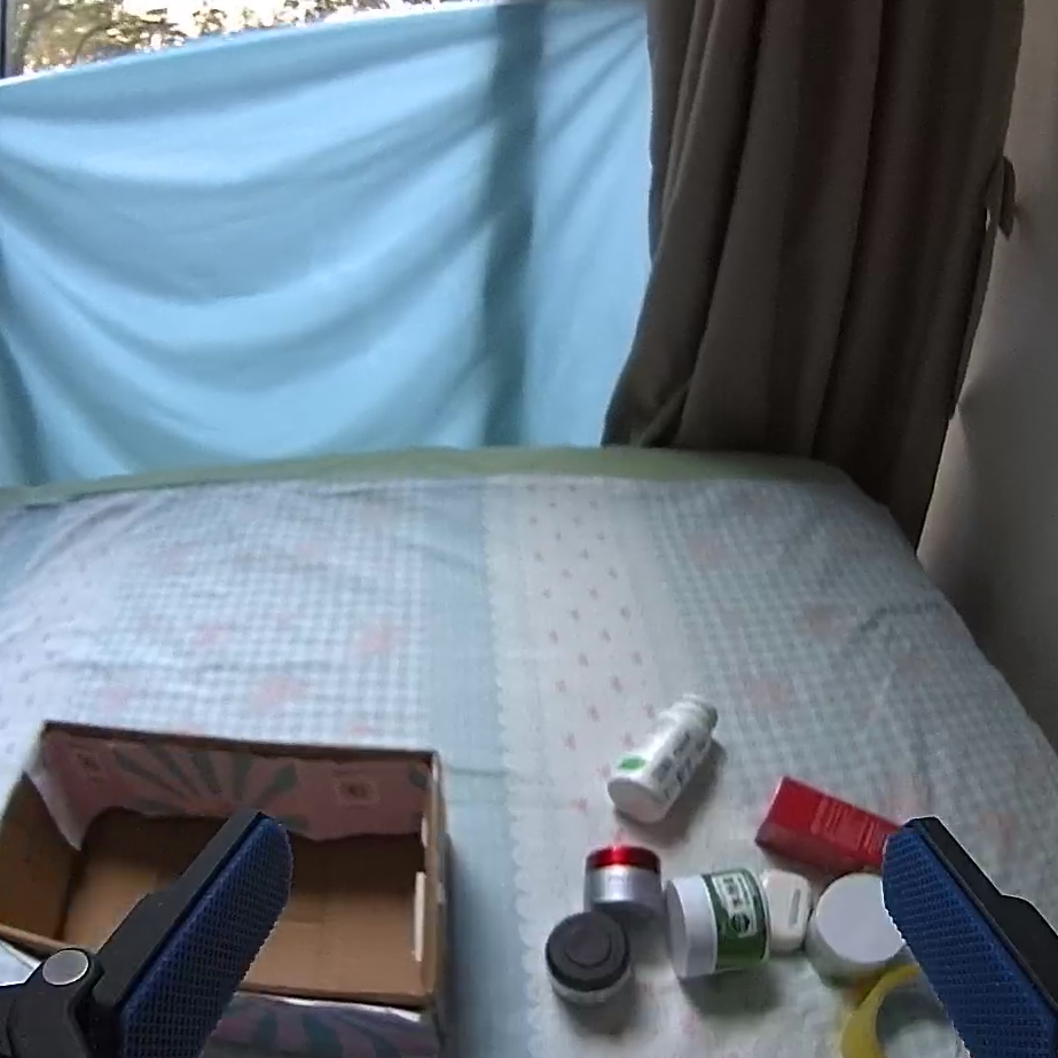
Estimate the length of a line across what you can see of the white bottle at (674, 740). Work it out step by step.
True size ≈ 11.1 cm
Edges: (622, 814), (704, 699)
Apparent size = √((704 − 622)² + (814 − 699)²) = 141 px
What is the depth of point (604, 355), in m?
1.044
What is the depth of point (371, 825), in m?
0.466
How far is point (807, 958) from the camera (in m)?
0.427
